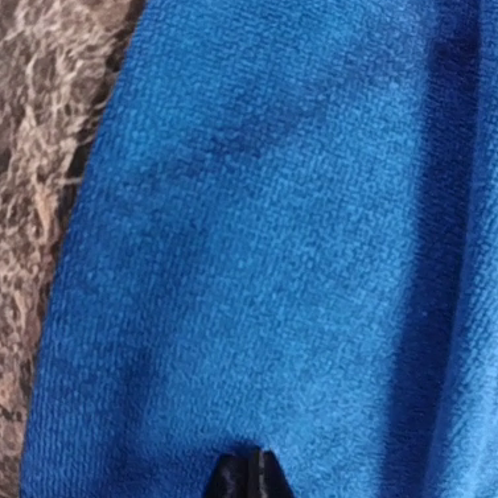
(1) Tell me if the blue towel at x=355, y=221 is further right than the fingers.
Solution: yes
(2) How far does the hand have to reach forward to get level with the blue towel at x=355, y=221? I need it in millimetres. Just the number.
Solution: 17
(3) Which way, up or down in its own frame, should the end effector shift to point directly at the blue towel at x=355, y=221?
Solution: up
